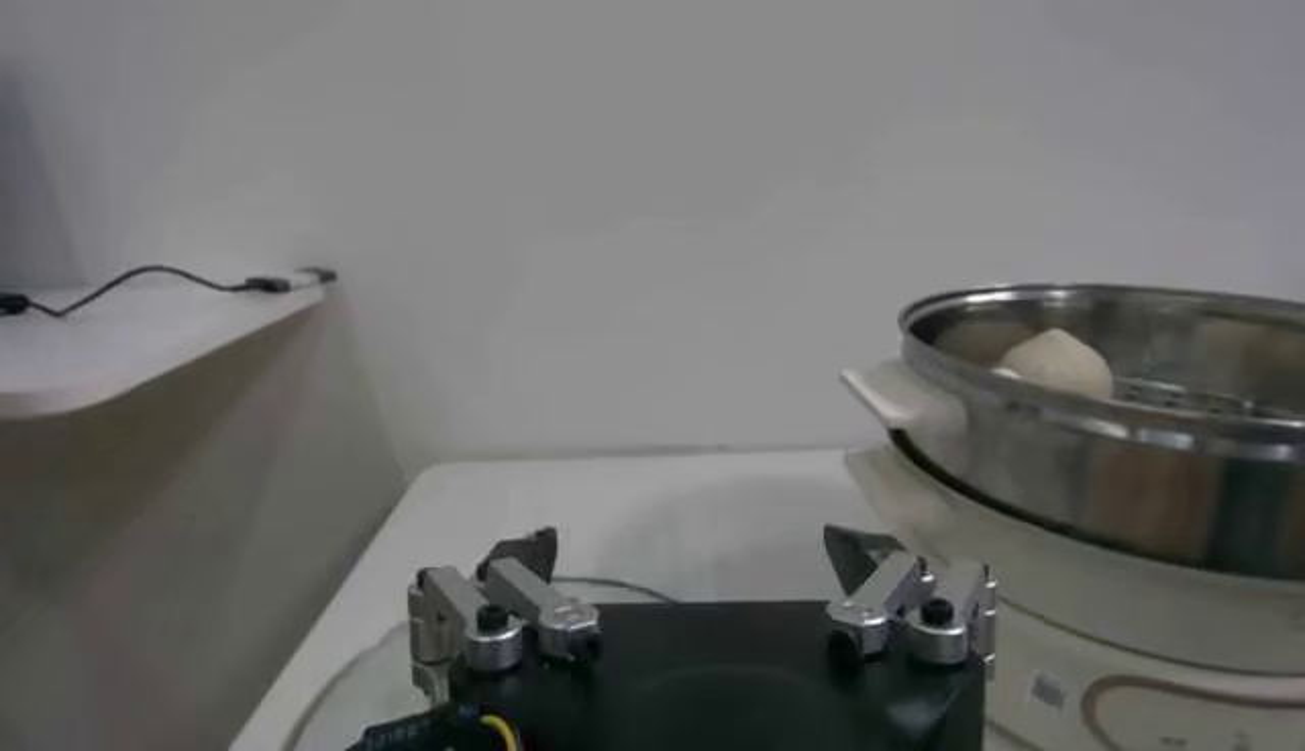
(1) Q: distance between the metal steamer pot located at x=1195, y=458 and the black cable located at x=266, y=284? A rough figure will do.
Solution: About 72 cm
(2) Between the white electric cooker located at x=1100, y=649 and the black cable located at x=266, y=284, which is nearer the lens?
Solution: The white electric cooker
